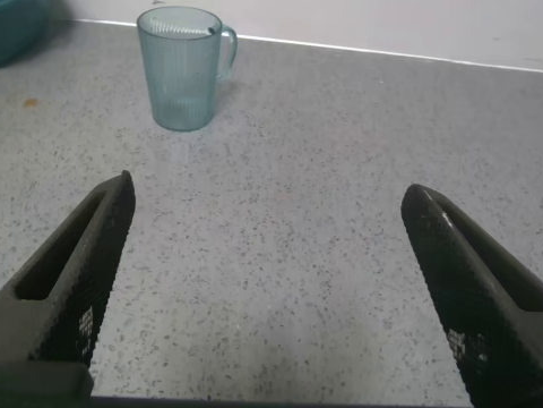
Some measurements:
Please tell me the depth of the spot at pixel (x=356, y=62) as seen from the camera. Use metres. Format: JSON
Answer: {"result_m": 0.598}
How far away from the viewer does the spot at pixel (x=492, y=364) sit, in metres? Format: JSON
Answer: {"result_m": 0.081}
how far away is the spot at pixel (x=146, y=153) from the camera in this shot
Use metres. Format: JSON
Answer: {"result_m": 0.380}
